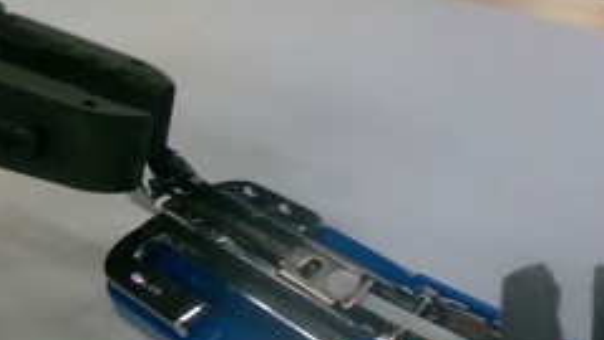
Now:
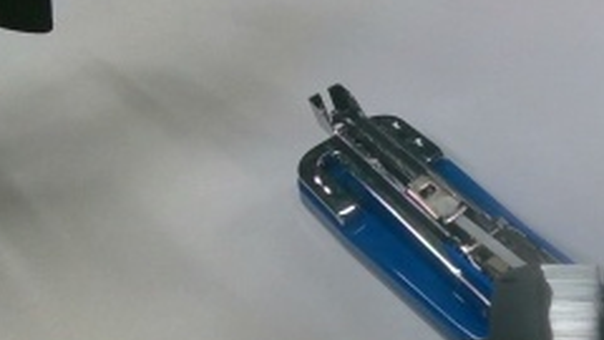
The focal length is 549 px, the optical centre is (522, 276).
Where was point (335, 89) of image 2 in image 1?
[154, 151]
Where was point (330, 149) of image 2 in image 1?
[154, 233]
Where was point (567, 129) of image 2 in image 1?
[469, 175]
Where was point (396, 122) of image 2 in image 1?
[248, 187]
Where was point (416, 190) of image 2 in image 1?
[293, 269]
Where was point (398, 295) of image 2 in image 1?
out of view
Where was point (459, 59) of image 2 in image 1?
[318, 112]
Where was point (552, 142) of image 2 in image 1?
[455, 191]
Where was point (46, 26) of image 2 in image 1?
out of view
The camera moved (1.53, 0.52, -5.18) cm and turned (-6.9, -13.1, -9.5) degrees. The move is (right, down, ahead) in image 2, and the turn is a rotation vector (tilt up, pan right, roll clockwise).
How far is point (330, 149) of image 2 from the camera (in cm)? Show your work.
In image 1: (154, 233)
Lens distortion: small
Without the rotation = (154, 233) rotated by (6.9, 13.1, 9.5) degrees = (324, 129)
Parallax in y = 129 − 149 = -20 px
Pixels from centre = 129 − 276 = -147 px
Depth = (focal length × move down − pixels from centre × move ahead) / parallax = (549 × 0.52 − (-147) × (-5.18)) / (-20) = (285.48 − 761.46) / (-20) = -475.98 / (-20) = 23.8 cm
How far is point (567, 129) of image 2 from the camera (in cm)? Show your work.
In image 1: (469, 175)
Lens distortion: small
Without the rotation = (469, 175) rotated by (6.9, 13.1, 9.5) degrees = (619, 107)
Parallax in x = 619 − 567 = 52 px
Pixels from centre = 619 − 522 = 97 px
Depth = (focal length × move right − pixels from centre × move ahead) / parallax = (549 × 1.53 − 97 × (-5.18)) / 52 = (839.97 − (-502.46)) / 52 = 1342.43 / 52 = 25.8 cm
